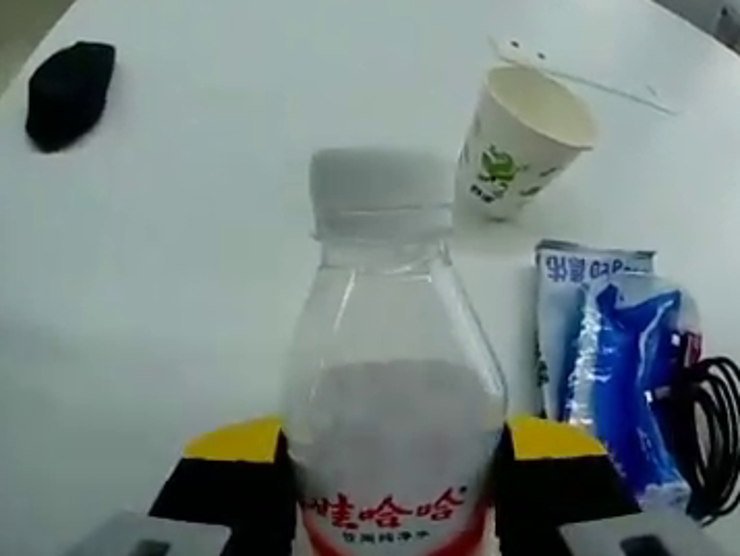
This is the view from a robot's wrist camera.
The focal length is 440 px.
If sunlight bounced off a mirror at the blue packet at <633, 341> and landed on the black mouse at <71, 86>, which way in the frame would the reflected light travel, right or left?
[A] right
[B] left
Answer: B
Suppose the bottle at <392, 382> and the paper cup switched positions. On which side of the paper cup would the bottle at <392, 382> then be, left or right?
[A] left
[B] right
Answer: B
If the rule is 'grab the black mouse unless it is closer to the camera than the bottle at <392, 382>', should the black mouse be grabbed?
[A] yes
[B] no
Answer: A
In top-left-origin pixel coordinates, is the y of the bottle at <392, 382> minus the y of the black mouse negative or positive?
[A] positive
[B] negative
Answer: A
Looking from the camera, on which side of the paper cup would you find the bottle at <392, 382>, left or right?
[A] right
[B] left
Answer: B
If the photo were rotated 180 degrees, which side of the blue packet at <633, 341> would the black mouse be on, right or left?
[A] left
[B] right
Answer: B
